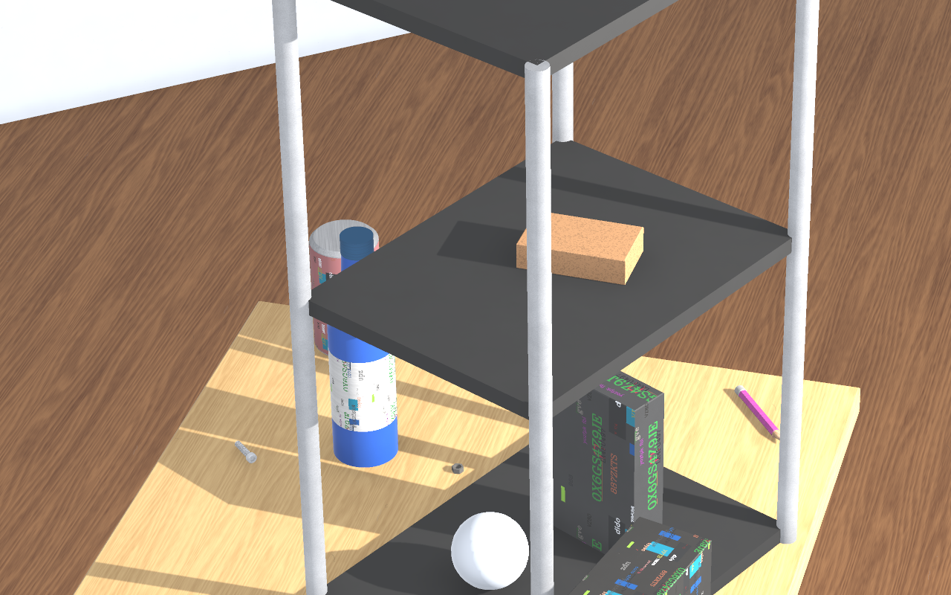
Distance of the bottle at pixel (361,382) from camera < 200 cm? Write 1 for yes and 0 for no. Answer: 0
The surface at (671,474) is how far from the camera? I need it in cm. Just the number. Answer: 299
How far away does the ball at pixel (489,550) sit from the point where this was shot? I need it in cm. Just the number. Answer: 281
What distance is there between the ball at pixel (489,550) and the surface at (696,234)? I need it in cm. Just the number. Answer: 32
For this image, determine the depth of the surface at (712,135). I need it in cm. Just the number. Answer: 522
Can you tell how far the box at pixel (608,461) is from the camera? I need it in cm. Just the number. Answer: 283
